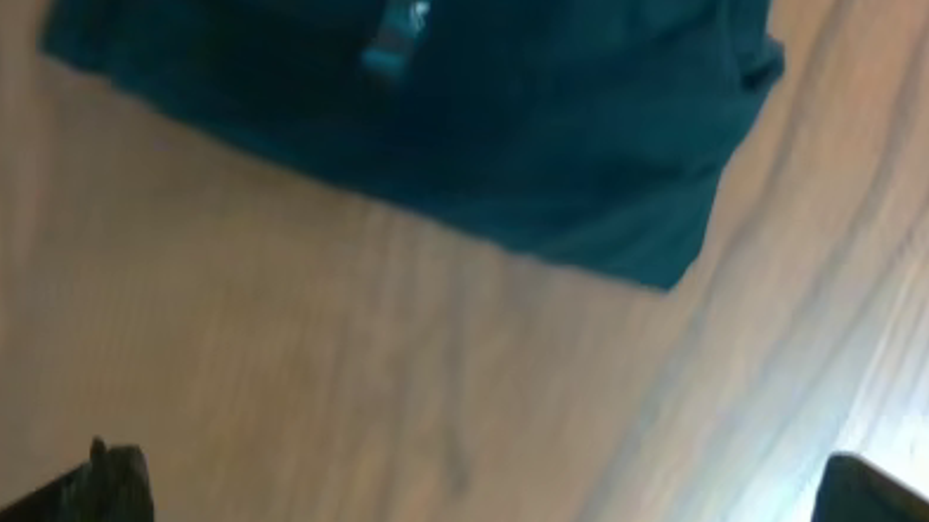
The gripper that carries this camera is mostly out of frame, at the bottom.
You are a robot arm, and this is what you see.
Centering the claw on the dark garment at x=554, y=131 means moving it 1.9 centimeters to the right and 1.0 centimeters up.
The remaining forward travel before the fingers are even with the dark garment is 12.8 centimeters.
